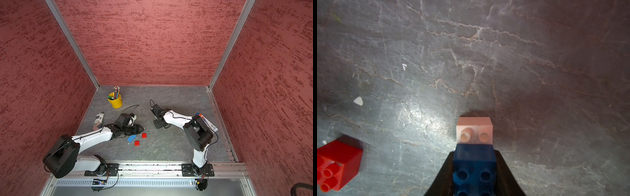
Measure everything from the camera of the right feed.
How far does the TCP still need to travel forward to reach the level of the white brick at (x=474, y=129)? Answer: 11 mm forward.
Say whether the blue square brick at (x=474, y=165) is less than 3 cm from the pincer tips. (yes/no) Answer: Yes
